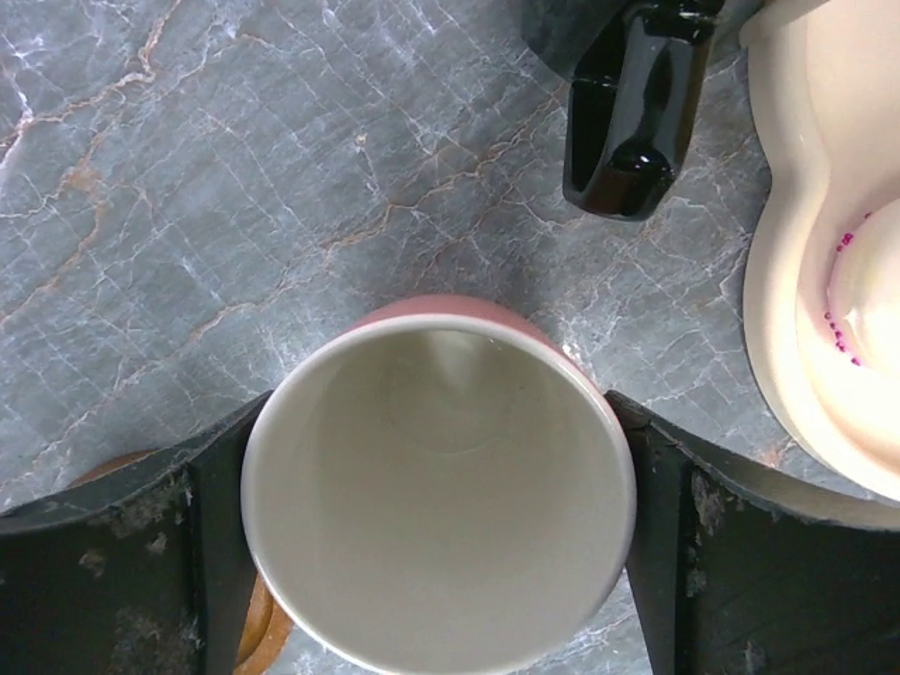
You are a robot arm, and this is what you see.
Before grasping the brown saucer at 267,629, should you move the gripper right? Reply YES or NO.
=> NO
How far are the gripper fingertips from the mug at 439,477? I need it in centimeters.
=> About 4.0 centimeters straight-line.
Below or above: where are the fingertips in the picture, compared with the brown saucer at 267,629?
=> In the picture, the fingertips are above the brown saucer at 267,629.
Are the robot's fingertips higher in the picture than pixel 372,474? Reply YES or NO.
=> YES.
